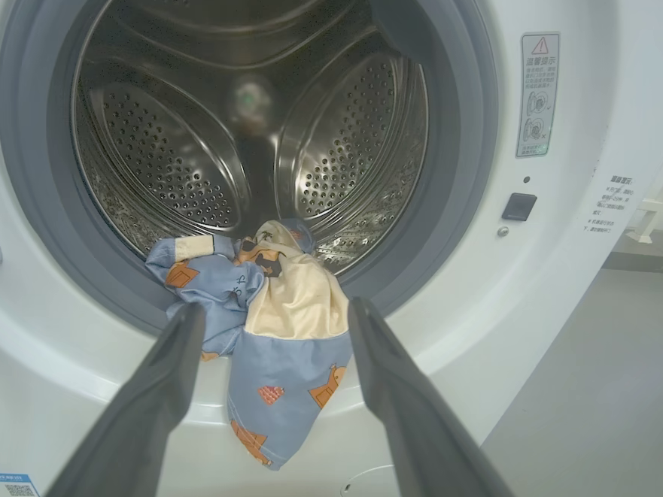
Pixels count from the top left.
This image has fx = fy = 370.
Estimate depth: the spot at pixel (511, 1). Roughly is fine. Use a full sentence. Seen from the camera, the spot at pixel (511, 1) lies at a depth of 234 millimeters.
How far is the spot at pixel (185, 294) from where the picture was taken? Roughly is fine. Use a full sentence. Measured from the camera, the spot at pixel (185, 294) is 297 millimeters away.
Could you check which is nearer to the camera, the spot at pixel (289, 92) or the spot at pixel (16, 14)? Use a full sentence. Comparing the spot at pixel (289, 92) and the spot at pixel (16, 14), the smaller distance from the camera belongs to the spot at pixel (16, 14).
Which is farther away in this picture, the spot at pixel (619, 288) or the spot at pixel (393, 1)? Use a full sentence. Out of the spot at pixel (619, 288) and the spot at pixel (393, 1), the one further from the camera is the spot at pixel (619, 288).
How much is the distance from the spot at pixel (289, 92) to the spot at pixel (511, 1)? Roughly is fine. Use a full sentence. The straight-line distance between the spot at pixel (289, 92) and the spot at pixel (511, 1) is 380 millimeters.
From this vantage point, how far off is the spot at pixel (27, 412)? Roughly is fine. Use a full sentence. The range from the camera to the spot at pixel (27, 412) is 281 millimeters.
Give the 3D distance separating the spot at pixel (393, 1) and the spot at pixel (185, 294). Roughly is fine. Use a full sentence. The estimated distance from the spot at pixel (185, 294) to the spot at pixel (393, 1) is 260 millimeters.
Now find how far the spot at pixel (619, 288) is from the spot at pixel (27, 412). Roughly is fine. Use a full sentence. The straight-line distance between the spot at pixel (27, 412) and the spot at pixel (619, 288) is 1642 millimeters.
